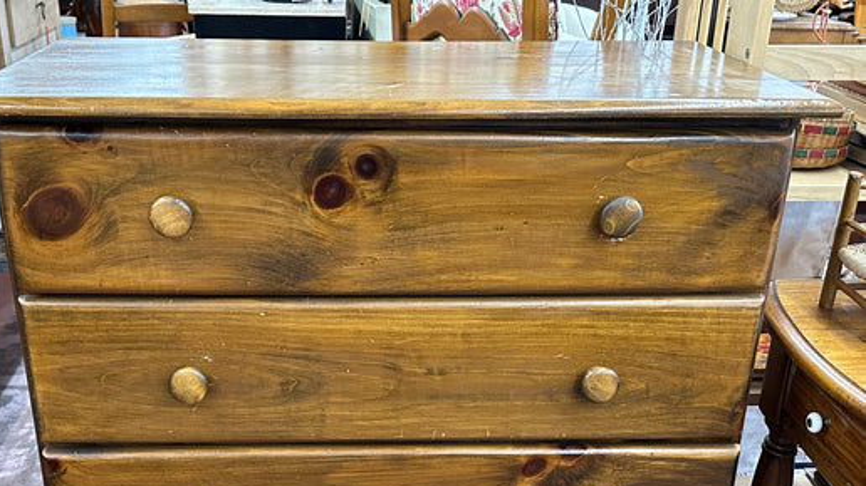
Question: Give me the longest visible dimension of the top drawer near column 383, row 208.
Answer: around 82 centimetres

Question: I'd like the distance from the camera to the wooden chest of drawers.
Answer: around 158 centimetres

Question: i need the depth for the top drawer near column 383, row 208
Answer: around 150 centimetres

